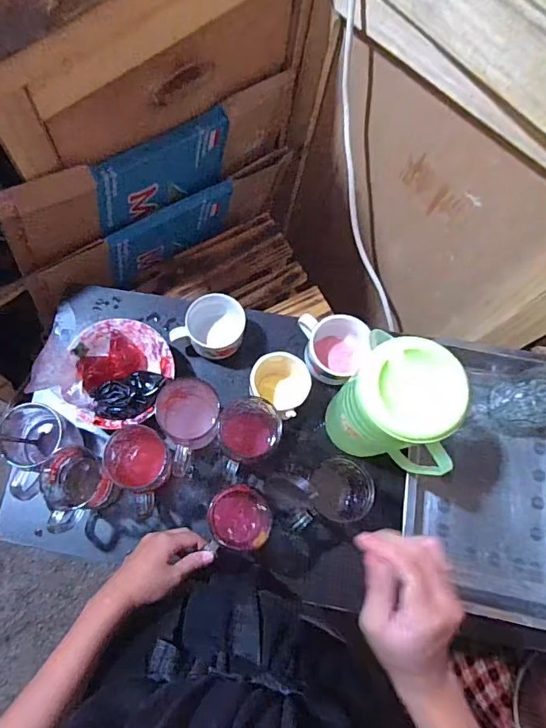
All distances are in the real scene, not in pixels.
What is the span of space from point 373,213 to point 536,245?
0.957 ft

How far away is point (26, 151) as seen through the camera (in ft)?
1.798

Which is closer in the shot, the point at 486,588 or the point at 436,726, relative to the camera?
the point at 436,726

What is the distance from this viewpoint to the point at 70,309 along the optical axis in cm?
67.9

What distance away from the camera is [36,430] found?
1.882 feet

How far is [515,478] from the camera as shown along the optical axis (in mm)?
682

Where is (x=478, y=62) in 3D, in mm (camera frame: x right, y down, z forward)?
(235, -356, 604)

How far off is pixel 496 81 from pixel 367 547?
0.560 m

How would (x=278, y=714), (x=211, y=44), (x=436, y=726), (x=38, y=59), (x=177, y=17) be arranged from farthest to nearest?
1. (x=211, y=44)
2. (x=177, y=17)
3. (x=38, y=59)
4. (x=436, y=726)
5. (x=278, y=714)

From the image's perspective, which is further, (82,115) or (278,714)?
(82,115)

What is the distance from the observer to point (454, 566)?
62.9 centimetres

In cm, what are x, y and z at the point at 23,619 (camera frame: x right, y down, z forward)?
(-72.0, 73.8, 118.7)

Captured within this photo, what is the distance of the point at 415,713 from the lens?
35.5 cm

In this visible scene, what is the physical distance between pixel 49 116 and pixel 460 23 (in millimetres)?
500

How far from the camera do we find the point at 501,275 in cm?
78.1

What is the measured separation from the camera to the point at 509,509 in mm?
667

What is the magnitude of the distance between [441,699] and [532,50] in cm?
63.5

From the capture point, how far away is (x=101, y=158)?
2.084ft

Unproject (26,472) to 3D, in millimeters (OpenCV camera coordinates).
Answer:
(-309, 136, 524)

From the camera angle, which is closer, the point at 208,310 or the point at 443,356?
the point at 443,356

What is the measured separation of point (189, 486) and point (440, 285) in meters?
0.592

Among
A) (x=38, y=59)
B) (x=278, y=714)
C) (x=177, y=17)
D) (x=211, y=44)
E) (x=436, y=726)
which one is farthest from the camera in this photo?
(x=211, y=44)

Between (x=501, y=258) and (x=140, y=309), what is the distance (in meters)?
0.559
